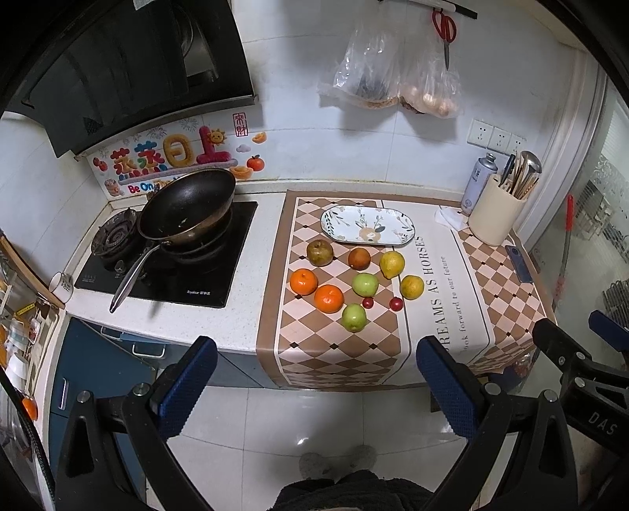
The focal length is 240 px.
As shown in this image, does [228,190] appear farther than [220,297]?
Yes

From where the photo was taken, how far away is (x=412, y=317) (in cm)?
52.3

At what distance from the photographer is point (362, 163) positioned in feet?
2.424

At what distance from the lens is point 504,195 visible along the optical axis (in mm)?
530

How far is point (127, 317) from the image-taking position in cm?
51.6

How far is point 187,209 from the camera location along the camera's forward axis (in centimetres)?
67.7

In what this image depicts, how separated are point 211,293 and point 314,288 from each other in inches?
10.23

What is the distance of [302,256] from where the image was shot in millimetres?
640

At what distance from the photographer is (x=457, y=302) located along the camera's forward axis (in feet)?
1.775

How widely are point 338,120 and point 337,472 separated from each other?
4.627ft

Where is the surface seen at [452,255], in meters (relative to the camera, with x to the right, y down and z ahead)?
(0.405, -0.033, 0.640)

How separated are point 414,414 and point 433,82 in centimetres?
137.4

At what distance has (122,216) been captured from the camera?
2.373ft

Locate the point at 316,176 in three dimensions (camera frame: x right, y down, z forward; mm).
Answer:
(-1, -310, 788)

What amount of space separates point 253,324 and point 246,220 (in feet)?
1.174

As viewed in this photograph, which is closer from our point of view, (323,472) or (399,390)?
(323,472)

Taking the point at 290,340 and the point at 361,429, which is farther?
the point at 361,429

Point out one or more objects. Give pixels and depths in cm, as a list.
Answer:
- empty oval patterned plate (367, 226): 70.3 cm
- stove (169, 275): 60.0 cm
- black wok (188, 204): 68.0 cm
- checked mat (337, 349): 48.3 cm
